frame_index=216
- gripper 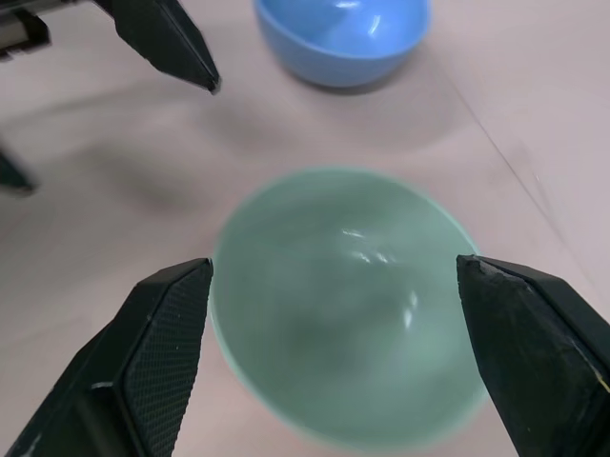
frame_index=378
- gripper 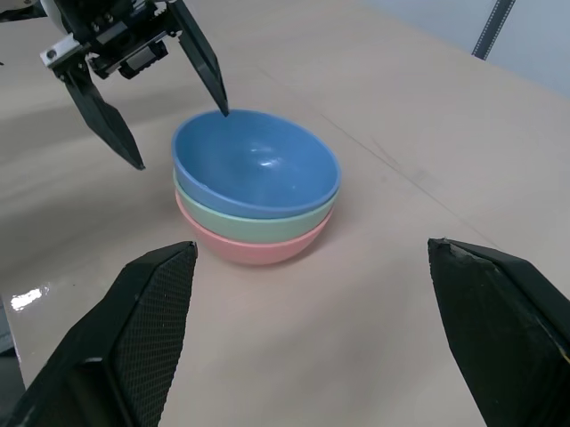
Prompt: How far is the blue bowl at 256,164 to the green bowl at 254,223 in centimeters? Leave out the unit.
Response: 11.1

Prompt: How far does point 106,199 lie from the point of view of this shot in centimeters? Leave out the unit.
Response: 34.4

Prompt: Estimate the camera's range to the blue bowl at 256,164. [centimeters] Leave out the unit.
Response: 34.2

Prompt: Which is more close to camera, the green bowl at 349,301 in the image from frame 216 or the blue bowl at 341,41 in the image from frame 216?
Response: green bowl

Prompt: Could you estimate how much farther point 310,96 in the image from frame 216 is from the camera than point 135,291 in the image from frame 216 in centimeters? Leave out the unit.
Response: 22.5

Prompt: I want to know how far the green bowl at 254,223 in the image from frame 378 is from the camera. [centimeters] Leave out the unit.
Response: 24.6

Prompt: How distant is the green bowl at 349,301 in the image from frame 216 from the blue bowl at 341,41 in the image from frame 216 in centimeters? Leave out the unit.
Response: 22.1

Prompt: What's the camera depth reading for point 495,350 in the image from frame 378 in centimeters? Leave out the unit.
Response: 6.9

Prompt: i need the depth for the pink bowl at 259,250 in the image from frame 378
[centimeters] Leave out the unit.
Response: 26.3

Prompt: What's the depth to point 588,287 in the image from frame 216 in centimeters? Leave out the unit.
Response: 28.2

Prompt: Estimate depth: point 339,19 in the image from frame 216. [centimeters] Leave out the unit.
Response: 32.2

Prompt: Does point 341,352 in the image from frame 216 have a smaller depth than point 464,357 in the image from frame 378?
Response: Nope.

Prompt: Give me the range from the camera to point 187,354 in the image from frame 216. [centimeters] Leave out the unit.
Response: 8.2

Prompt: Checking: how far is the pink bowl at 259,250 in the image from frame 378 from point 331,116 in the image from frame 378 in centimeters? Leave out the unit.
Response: 27.4

